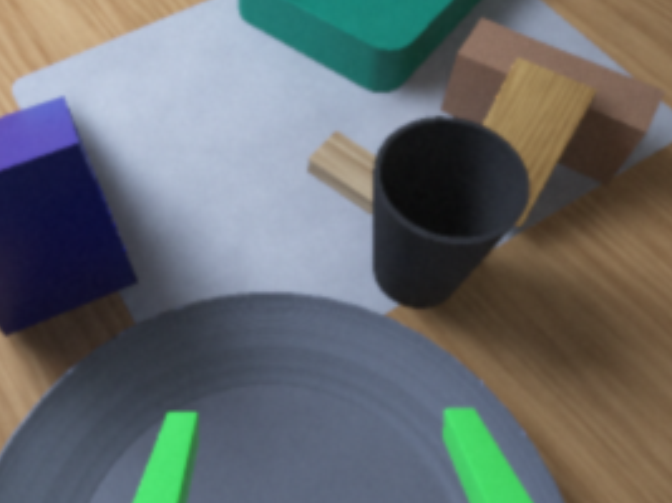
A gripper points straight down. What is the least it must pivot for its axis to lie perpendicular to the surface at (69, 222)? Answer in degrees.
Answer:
Approx. 90°
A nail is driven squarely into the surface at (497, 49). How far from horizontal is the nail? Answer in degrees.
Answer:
Approx. 90°
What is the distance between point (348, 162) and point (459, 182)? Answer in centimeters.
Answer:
Approx. 7.8 cm
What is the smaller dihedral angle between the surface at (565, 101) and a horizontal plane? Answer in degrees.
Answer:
Approx. 45°
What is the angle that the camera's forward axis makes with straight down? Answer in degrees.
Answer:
Approx. 29°
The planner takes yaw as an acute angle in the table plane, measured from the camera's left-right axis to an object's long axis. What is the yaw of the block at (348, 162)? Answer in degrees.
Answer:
Approx. 38°
